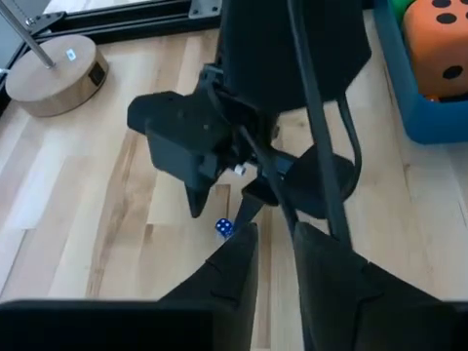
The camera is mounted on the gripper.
Operator: How far to the side of the end effector does the orange-red die at 455,28 lie? A rough figure will do.
Robot: 18cm right
Operator: fingertips to the orange-red die at 455,28, forward component along the gripper's axis only? A rough figure will do.
Robot: 22cm
Operator: How far from the camera would you say the small blue die at 223,224 is? A rough figure will do.
Robot: 30cm
Operator: Should you shift left or right to be lined up with the small blue die at 223,224?
Robot: Left
